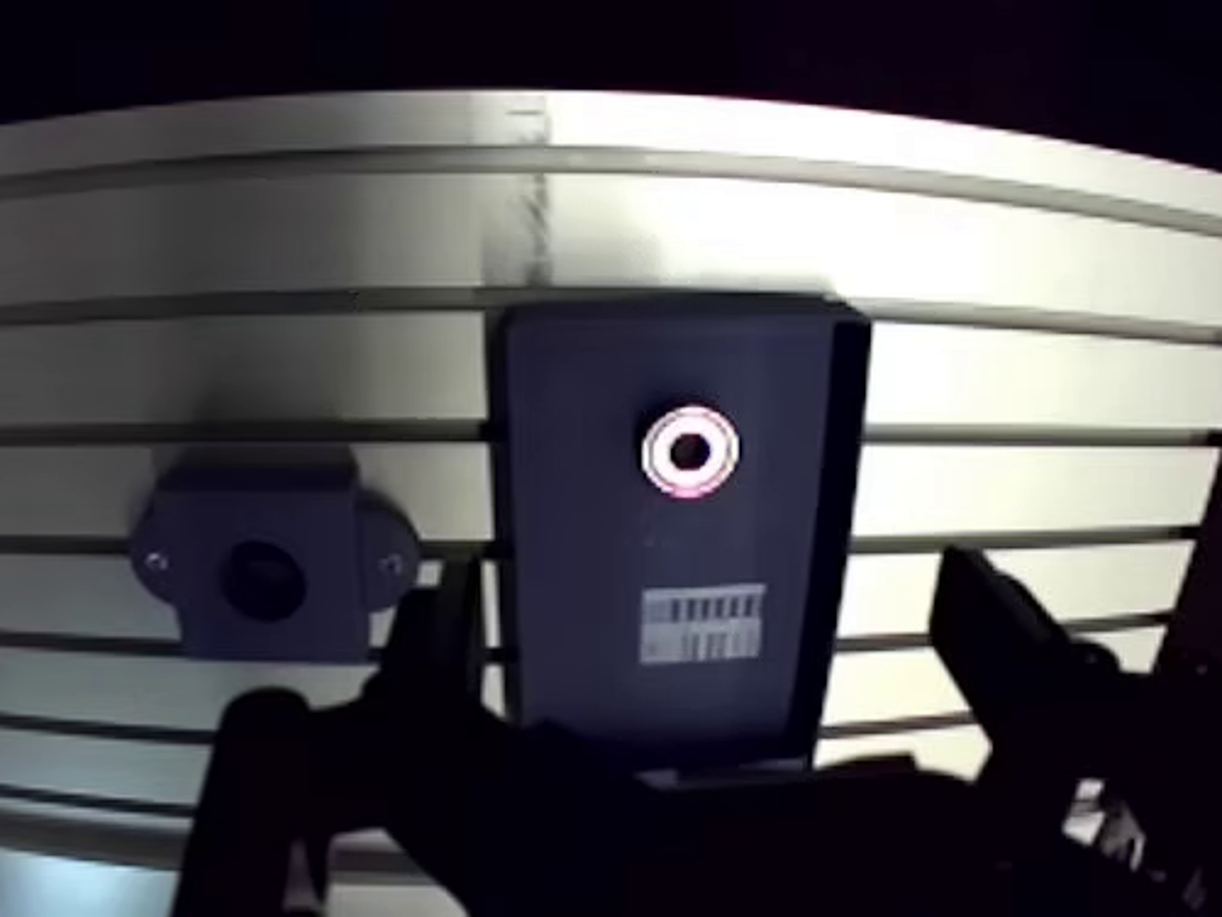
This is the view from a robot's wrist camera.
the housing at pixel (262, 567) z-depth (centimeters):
34.6
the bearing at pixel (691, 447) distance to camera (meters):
0.341
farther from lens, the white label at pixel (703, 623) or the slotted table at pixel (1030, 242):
white label
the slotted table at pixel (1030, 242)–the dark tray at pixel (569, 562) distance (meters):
0.223
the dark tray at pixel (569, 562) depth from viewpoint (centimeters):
36.2
